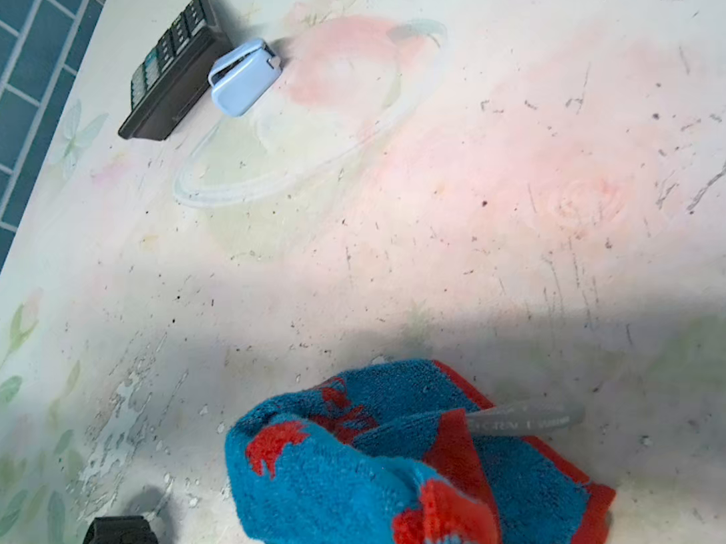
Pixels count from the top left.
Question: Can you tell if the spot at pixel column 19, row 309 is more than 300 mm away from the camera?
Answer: yes

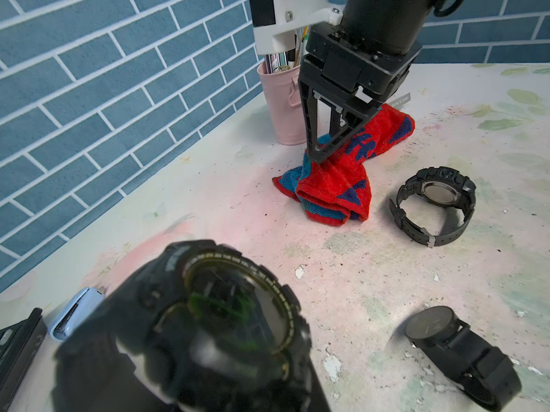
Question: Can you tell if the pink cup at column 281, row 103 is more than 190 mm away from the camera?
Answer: yes

